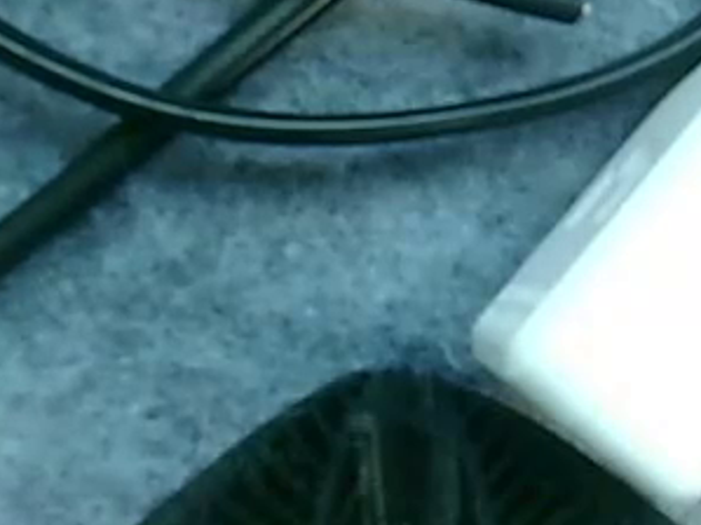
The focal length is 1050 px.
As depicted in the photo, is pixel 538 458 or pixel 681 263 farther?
pixel 538 458

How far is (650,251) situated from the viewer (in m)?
0.078

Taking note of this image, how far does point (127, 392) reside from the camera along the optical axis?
0.390 ft

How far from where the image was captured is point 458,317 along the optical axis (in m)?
0.115

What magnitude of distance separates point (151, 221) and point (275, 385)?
0.072ft

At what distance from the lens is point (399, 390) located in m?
0.111

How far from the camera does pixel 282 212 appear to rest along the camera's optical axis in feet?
0.376

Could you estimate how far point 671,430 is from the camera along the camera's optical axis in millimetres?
78

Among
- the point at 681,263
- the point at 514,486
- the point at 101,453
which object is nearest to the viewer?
the point at 681,263

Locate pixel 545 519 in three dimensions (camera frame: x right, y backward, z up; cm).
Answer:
(1.7, -9.5, -2.3)

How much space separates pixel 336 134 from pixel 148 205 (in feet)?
0.073

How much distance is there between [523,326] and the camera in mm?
79

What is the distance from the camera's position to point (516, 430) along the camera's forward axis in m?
0.106

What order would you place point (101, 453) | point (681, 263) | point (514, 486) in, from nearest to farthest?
point (681, 263)
point (514, 486)
point (101, 453)

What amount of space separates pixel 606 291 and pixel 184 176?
0.053m

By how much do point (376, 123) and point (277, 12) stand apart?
0.015 metres

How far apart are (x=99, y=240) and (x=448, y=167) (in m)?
0.037

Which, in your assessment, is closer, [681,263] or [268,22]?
[681,263]

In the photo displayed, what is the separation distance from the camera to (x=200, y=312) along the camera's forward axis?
11.7 centimetres

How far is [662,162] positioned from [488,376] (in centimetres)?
4.4

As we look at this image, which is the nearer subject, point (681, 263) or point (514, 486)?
point (681, 263)

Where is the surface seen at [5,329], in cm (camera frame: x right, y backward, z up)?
(-3.5, -11.8, -0.7)

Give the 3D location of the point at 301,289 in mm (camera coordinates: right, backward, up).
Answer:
(-5, -116, -3)
